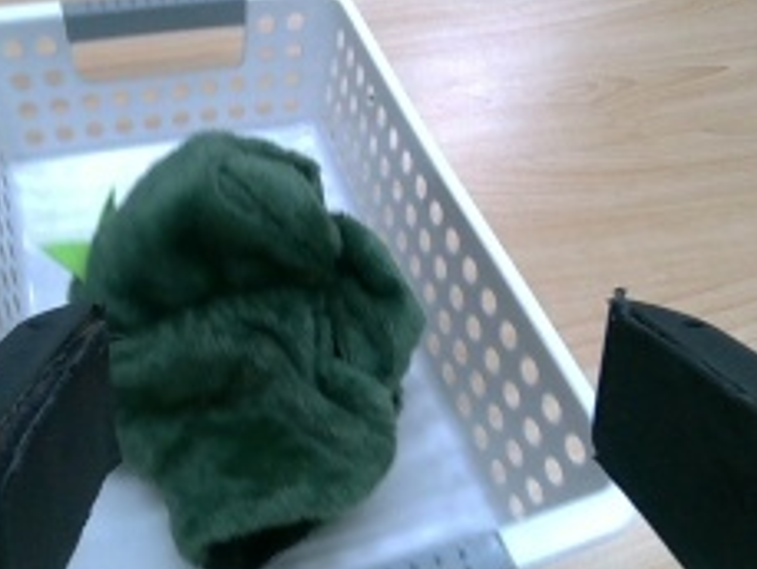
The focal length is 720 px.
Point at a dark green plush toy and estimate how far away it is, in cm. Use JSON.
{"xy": [262, 312], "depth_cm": 21.3}
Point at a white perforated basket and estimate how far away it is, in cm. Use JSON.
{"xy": [497, 494], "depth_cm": 25.7}
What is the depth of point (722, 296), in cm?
33.4
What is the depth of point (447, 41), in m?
0.442
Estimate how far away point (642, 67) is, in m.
0.440
